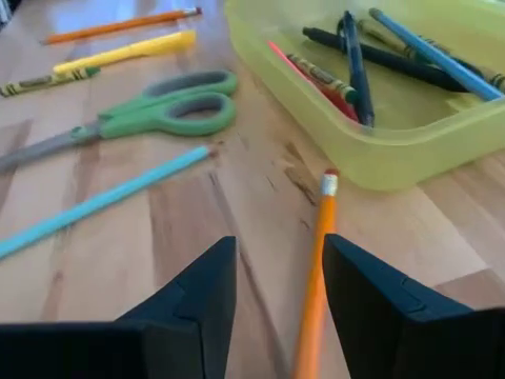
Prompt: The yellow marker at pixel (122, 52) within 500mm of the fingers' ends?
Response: Yes

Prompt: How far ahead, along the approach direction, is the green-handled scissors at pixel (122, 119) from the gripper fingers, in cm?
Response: 14.8cm

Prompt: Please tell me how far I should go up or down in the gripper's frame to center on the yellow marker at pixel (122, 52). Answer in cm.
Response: Up by 6.6cm

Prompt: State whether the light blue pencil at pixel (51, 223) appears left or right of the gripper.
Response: Left

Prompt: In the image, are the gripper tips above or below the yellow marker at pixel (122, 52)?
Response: Below

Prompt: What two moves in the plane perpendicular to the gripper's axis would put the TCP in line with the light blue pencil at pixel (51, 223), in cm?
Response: Left by 11.9cm, then down by 2.7cm

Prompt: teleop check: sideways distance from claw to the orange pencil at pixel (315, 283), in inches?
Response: Right by 0.7in

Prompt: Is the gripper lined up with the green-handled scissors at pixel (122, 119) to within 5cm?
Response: No

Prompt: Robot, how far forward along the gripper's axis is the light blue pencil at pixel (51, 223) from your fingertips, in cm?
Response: 7.1cm

